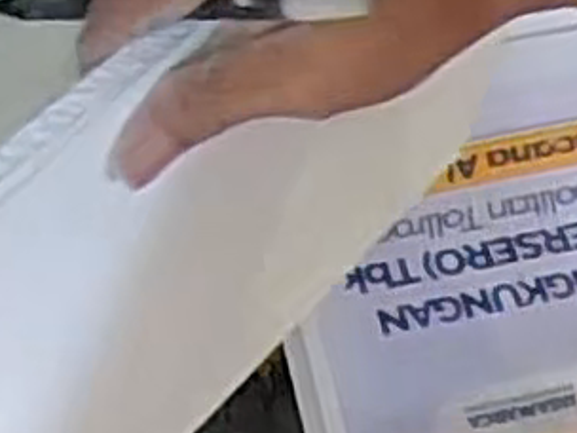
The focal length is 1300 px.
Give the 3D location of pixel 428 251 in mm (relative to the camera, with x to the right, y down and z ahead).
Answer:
(134, 34, 1252)

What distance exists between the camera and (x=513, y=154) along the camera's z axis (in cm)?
134.0

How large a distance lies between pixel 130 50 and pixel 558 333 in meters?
0.91

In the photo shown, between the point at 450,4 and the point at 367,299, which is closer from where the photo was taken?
the point at 450,4

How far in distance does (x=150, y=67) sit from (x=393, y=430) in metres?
0.80

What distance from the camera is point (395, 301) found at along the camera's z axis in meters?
1.22

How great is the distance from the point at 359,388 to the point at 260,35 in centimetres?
80.6

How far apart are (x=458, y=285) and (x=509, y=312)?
5.4cm

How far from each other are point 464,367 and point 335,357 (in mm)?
119

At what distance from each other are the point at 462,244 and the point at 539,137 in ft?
0.57

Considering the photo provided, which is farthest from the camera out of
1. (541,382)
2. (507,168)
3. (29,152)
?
(507,168)

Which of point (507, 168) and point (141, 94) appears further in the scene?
point (507, 168)

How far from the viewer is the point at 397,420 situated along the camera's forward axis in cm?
112.4

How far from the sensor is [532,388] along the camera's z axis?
3.811 ft

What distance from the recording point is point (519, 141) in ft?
4.44

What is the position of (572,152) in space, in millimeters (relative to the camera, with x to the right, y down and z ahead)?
(290, -65, 1331)

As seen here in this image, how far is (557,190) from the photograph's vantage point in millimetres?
1293

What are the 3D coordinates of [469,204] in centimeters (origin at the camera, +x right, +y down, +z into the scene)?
(17.9, -1.2, 128.5)

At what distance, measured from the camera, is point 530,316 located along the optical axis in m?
1.22

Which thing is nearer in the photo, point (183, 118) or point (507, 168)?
point (183, 118)

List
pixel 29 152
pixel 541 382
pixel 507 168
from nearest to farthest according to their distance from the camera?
pixel 29 152
pixel 541 382
pixel 507 168

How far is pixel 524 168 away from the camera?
1316 mm

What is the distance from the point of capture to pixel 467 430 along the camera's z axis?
1131mm
